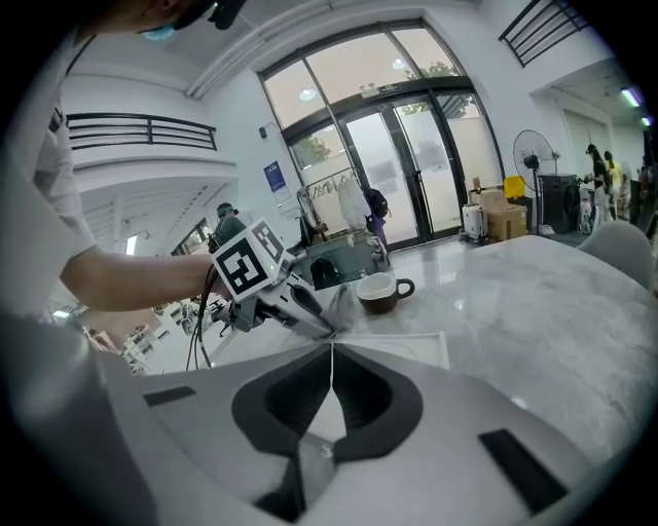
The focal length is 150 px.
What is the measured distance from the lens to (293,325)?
0.202m

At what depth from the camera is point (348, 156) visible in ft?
7.197

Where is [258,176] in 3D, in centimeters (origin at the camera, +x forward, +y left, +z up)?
(229.9, 127.2, 154.8)

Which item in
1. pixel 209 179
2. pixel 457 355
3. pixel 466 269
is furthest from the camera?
pixel 209 179

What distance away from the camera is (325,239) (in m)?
2.656

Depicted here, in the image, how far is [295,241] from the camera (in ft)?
8.590

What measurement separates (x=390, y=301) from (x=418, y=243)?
2622 millimetres

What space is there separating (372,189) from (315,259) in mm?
1336

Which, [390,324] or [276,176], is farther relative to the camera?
[276,176]

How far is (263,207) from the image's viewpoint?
2503 millimetres

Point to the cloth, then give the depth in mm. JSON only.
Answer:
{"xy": [339, 307], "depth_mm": 221}

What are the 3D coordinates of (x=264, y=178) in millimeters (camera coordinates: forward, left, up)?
(2298, 1149, 1491)

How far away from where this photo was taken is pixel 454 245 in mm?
2028

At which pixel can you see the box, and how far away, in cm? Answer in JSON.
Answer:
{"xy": [415, 344], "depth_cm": 17.0}

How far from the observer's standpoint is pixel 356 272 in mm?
2202

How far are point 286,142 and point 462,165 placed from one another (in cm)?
299.5

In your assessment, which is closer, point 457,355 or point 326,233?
point 457,355

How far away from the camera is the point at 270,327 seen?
47.3 centimetres

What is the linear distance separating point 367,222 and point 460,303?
6.662ft
